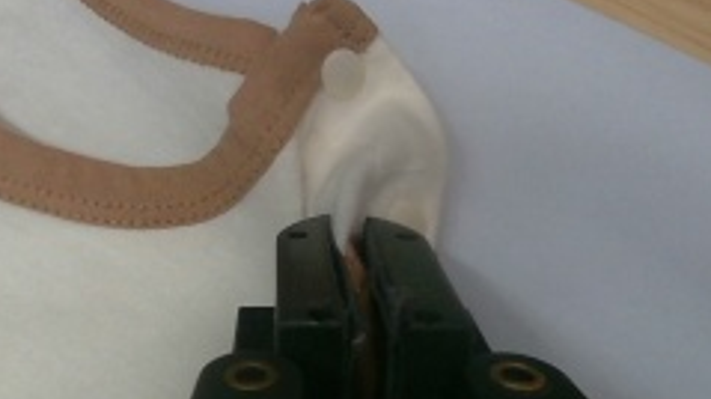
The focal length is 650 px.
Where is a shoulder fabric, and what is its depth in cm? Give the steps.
Position in the image: (382, 159)
Edge pixels: (299, 151), (445, 139)
Apparent span = √((445 − 299)² + (151 − 139)²) = 146 px
True span ≈ 2.4 cm
Distance = focal length × true span ÷ apparent span = 650 × 2.4 ÷ 146 = 10.7 cm
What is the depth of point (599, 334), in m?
0.107
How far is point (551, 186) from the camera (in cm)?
11.9
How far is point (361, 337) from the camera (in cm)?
8.2
